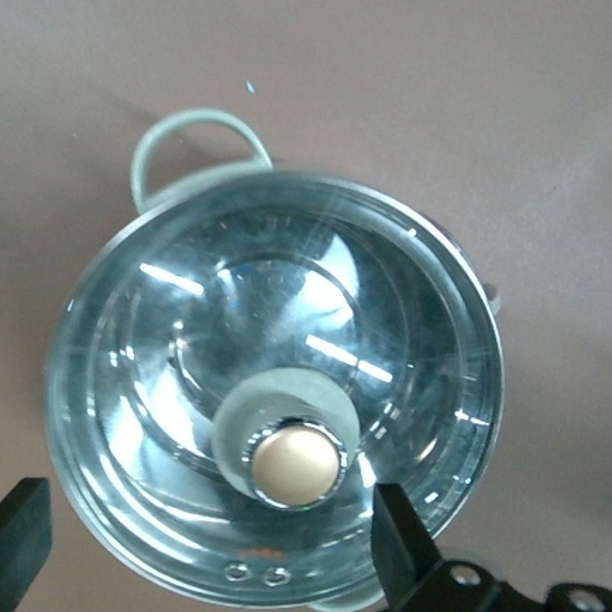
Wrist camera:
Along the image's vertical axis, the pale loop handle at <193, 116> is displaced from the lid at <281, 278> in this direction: up.
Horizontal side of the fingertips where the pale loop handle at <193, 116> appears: left
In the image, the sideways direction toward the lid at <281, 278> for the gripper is right.
